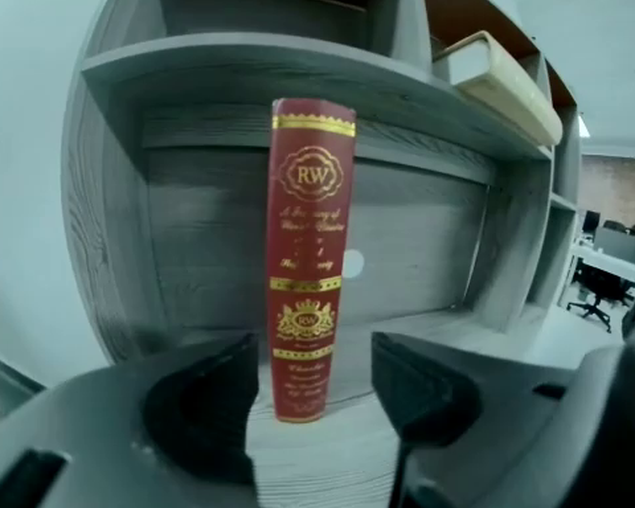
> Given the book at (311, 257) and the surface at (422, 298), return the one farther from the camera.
Of the book at (311, 257) and the surface at (422, 298), the more remote from the camera is the surface at (422, 298).
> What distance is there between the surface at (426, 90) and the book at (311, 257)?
distance from the surface at (426, 90) to the book at (311, 257) is roughly 18.1 cm
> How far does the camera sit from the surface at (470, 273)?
The surface at (470, 273) has a depth from the camera of 37.8 cm.
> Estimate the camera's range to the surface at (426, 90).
The distance between the lens and the surface at (426, 90) is 13.3 cm.
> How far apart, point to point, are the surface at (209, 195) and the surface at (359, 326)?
The surface at (209, 195) and the surface at (359, 326) are 31.6 cm apart.
